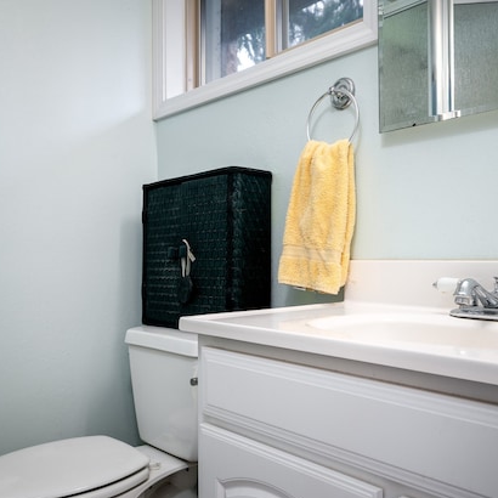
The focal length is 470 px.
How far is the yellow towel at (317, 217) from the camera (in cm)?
114.2
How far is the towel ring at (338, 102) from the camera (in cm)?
119.1
